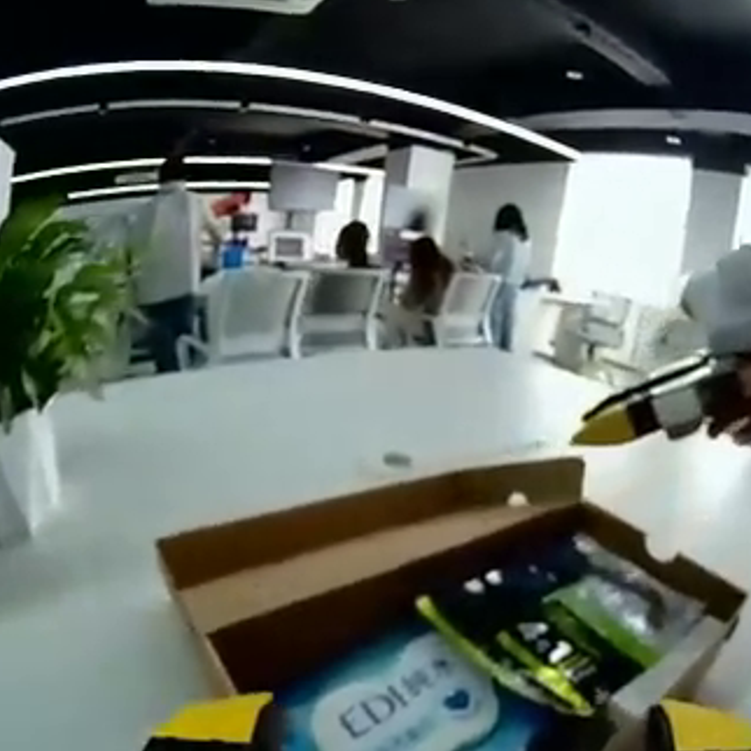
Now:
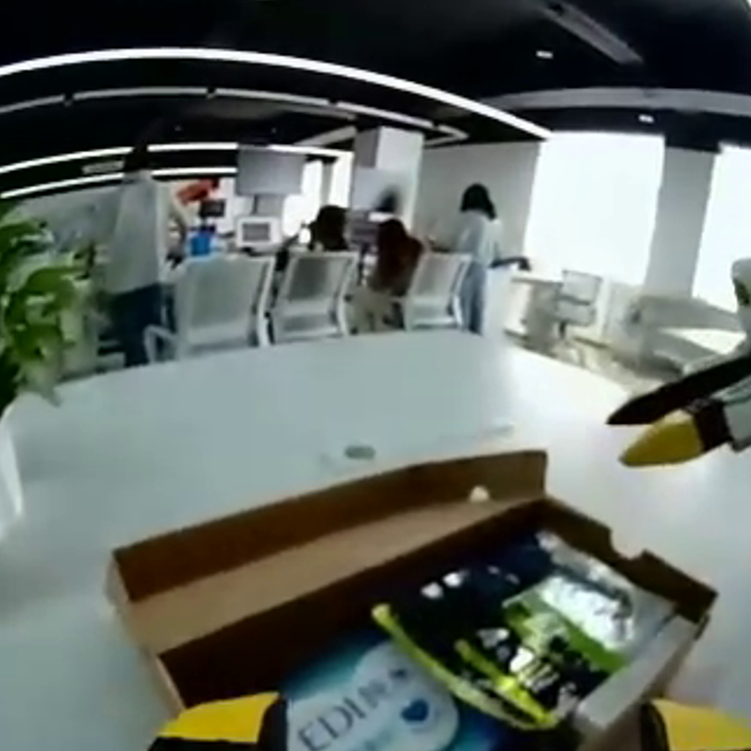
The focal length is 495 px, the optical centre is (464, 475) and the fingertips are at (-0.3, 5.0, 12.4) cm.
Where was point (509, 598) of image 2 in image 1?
[548, 595]
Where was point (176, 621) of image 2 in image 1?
[223, 605]
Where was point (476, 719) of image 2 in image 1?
[518, 706]
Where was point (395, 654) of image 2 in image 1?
[437, 644]
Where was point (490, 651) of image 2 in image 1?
[531, 644]
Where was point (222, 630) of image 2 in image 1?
[273, 612]
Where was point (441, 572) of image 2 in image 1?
[483, 569]
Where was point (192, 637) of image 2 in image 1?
[241, 619]
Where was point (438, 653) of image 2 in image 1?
[482, 642]
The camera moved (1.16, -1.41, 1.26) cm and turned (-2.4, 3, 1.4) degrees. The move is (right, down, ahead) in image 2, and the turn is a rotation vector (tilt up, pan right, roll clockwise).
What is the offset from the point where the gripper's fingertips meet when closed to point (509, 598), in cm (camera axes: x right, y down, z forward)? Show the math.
Same point in image 1: (548, 595)
Lens distortion: small
Corrected for the turn = (548, 595) rotated by (2.4, -3, -1.4) degrees = (524, 571)
Shift in y = 571 − 598 = -27 px
Pixels from centre = 571 − 475 = 96 px
Depth = (focal length × move down − pixels from centre × move ahead) / shift = (495 × (-1.41) − 96 × 1.26) / (-27) = (-697.95 − 120.96) / (-27) = -818.91 / (-27) = 30.3 cm
Right of the camera ≈ 2.8 cm
Down from the camera ≈ 7.7 cm
From the fingertips = (right, down, depth) − fingertips = (2.8, 7.7, 30.3) − (-0.3, 5.0, 12.4) = (3.1, 2.7, 17.9) cm
Would the fingertips close on that exact spot? no
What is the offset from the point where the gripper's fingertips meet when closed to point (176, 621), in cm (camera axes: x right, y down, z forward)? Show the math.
Same point in image 1: (223, 605)
Lens distortion: too large to triangulate
Depth by eye ≈ 23.2 cm
Right of the camera ≈ -16.0 cm
Down from the camera ≈ 8.1 cm
From the fingertips = (right, down, depth) − fingertips = (-16.0, 8.1, 23.2) − (-0.3, 5.0, 12.4) = (-15.7, 3.1, 10.8) cm
Would the fingertips close on that exact spot? no
